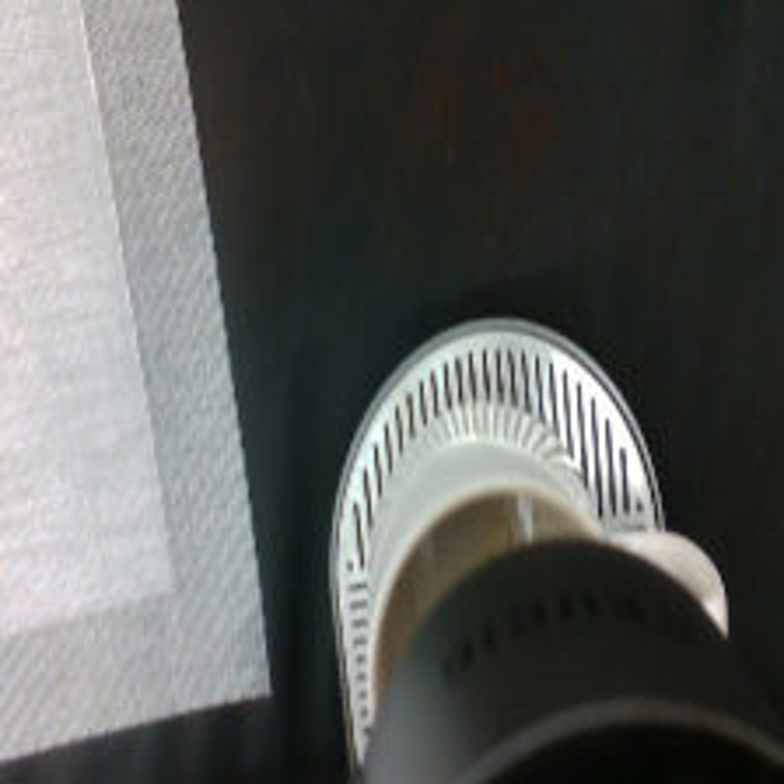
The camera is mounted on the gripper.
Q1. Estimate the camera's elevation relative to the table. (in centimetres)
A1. The camera is at 39.8 cm.

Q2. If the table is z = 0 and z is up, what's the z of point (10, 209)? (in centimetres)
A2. It's 0.0 cm up.

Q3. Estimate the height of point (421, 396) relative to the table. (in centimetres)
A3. It's 2.4 cm up.

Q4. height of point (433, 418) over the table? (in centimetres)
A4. It's 2.5 cm up.

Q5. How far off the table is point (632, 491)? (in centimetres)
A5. It's 2.4 cm up.

